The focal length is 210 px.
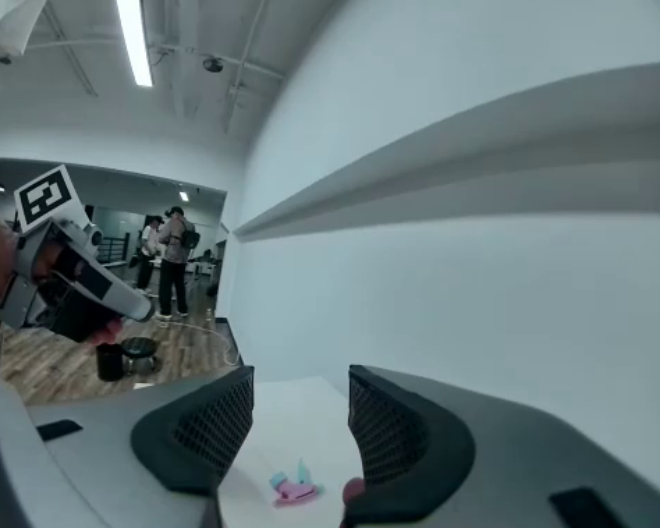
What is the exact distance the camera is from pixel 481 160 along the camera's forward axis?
44.3 cm

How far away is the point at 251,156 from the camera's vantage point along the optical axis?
2680mm

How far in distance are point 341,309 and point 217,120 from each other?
3.92 m

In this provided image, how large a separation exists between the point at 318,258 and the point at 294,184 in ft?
1.28

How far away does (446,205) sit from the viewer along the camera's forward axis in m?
0.52

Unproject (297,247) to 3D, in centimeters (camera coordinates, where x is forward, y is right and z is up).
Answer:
(127.1, -19.8, 10.2)

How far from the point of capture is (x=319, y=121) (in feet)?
2.92

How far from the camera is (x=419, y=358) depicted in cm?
50.6

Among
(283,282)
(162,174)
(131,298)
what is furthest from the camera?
(162,174)

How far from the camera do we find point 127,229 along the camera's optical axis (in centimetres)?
369.7

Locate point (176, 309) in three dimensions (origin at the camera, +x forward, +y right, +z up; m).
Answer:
(3.049, -2.644, -0.812)

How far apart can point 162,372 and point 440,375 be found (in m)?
2.11

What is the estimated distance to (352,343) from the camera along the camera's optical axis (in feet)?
2.37

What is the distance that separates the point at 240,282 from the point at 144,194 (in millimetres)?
4069

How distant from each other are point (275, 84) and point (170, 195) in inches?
164.36

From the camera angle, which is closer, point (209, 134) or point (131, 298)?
point (131, 298)

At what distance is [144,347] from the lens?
1.35 m

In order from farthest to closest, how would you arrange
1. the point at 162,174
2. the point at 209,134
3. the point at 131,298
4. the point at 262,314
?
the point at 209,134 > the point at 162,174 > the point at 262,314 > the point at 131,298

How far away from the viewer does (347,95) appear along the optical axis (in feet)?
2.32

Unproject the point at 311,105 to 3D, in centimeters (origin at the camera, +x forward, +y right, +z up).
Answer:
(102.6, -8.3, 89.5)

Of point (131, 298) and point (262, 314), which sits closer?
point (131, 298)

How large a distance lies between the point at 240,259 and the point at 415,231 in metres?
2.85

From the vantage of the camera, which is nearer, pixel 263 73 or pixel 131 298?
pixel 131 298
